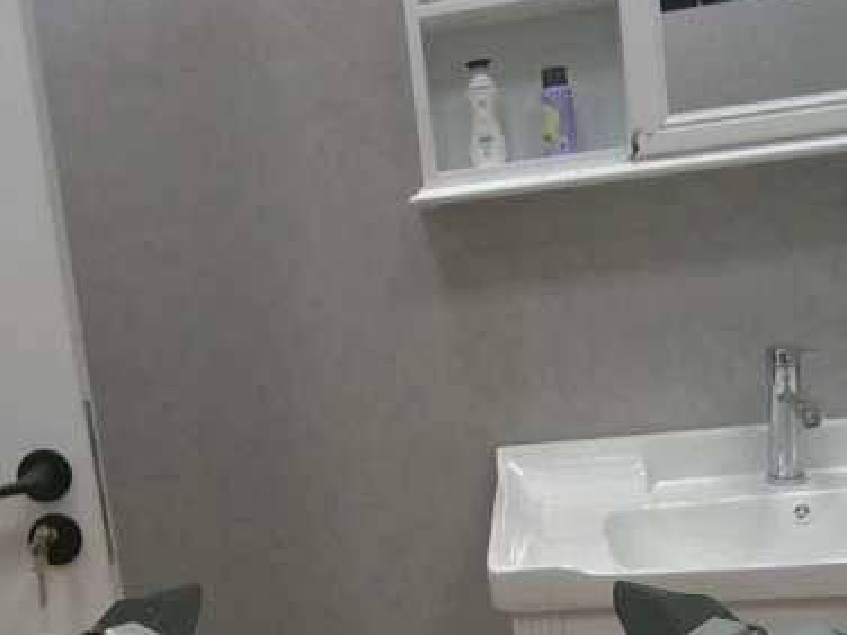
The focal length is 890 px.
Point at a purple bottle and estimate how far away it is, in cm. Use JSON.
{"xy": [557, 102], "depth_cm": 118.0}
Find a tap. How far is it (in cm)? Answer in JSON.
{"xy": [794, 408], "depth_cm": 117.9}
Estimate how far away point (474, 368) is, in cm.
133.1
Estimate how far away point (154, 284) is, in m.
1.400
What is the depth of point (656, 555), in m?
1.174
